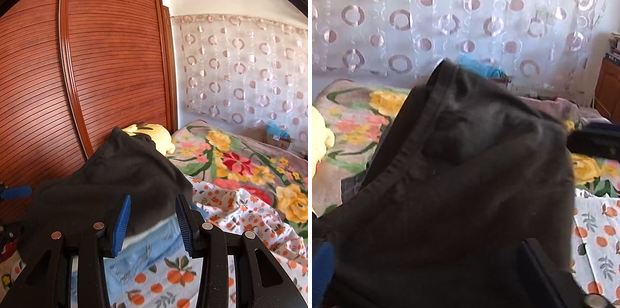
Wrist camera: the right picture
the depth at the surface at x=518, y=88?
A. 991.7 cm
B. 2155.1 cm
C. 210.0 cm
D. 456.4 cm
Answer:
C
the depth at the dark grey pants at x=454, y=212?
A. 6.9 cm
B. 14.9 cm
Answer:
B
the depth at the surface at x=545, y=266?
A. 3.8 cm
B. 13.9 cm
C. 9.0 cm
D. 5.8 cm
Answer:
C
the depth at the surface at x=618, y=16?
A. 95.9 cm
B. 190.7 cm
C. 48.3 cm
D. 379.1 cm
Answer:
B
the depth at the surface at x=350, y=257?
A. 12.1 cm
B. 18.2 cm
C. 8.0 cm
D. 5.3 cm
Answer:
A
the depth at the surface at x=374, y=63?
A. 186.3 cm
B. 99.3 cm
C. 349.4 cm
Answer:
A
